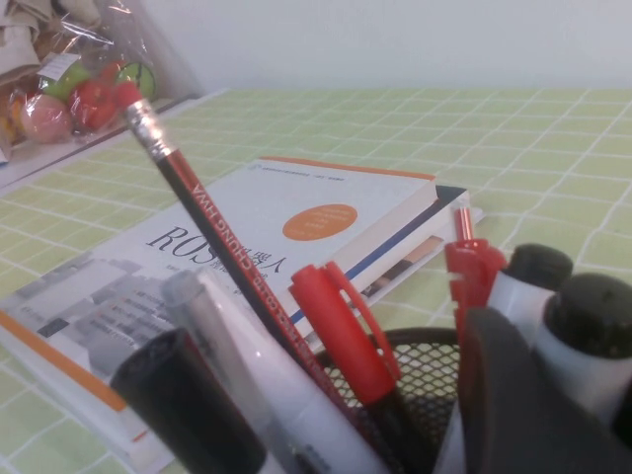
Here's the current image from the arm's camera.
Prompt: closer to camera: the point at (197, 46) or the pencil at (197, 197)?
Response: the pencil at (197, 197)

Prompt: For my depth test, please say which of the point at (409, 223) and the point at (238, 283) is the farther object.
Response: the point at (409, 223)

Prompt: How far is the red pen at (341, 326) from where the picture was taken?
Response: about 163 mm

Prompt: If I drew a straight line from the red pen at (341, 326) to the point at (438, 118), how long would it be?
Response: about 524 mm

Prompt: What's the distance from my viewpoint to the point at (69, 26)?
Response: about 1102 mm

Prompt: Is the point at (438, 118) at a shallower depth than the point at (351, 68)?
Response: yes

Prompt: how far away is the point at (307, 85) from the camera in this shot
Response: about 896 mm

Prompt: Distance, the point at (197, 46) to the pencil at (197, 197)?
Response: about 952 mm

